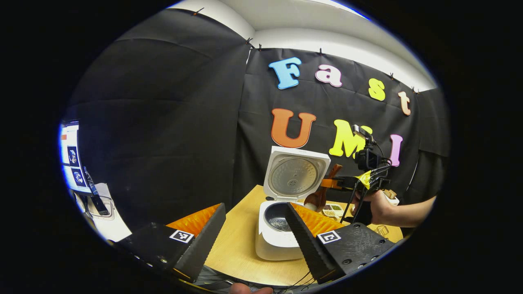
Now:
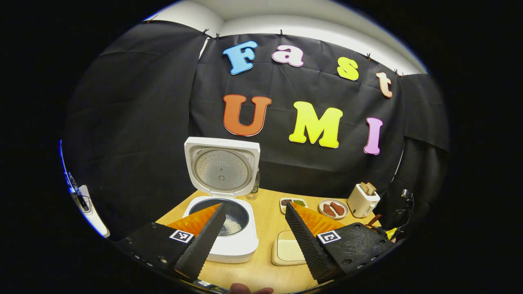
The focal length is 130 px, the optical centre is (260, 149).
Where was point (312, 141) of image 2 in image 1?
[347, 155]
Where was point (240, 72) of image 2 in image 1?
[287, 87]
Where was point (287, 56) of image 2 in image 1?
[327, 76]
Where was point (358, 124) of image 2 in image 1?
[384, 140]
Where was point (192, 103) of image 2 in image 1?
[239, 113]
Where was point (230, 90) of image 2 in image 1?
[277, 103]
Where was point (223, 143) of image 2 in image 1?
[303, 153]
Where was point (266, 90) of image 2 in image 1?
[310, 106]
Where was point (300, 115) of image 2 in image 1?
[339, 132]
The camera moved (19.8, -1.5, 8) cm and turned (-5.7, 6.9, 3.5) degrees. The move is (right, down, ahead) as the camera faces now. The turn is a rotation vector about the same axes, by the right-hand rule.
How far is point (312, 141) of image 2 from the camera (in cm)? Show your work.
Same point in image 1: (347, 155)
Lens distortion: too large to triangulate
Estimated depth ≈ 76.2 cm
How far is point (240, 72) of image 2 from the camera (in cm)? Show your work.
Same point in image 1: (287, 87)
Lens distortion: too large to triangulate
Estimated depth ≈ 73.0 cm
